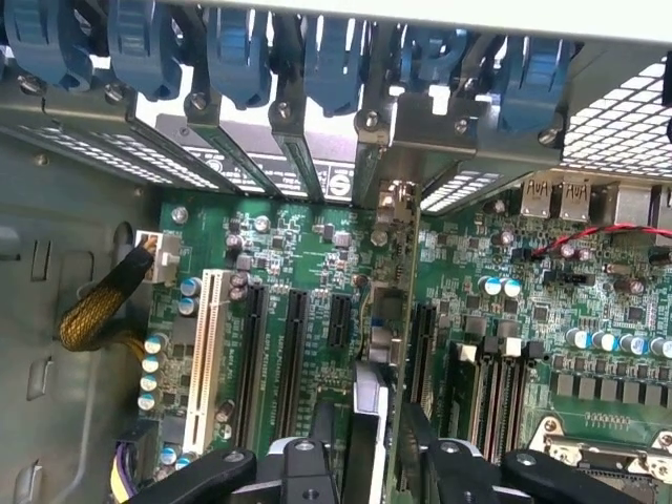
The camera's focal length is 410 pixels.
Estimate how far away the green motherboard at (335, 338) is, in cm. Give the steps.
Actual size ≈ 25.3 cm
Endpoints: (149, 329), (659, 356)
Size in pixels = √((659 − 149)² + (356 − 329)²) = 511 px
Distance from the camera = focal length × actual size / size in pixels = 410 × 25.3 / 511 = 20.3 cm
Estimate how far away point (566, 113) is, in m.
0.096
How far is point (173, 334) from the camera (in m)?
0.204
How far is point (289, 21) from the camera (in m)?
0.082
